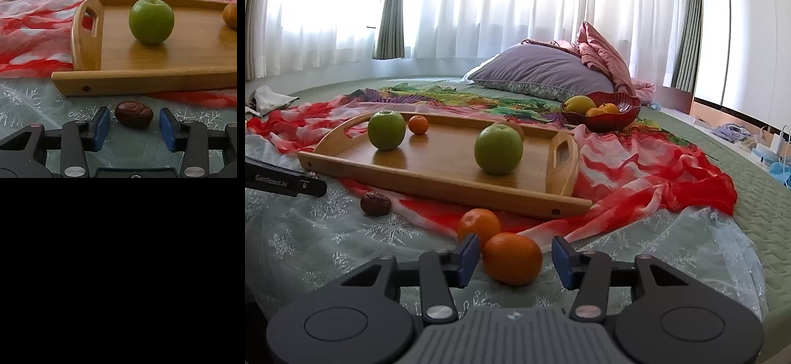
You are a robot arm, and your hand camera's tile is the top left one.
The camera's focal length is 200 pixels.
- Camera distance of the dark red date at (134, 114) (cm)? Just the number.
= 15.3
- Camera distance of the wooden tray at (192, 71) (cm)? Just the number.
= 18.4
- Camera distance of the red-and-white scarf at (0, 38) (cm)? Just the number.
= 24.2
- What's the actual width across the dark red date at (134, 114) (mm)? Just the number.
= 21
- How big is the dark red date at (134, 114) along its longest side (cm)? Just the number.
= 3.0
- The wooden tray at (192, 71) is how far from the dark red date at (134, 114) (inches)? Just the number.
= 2.7
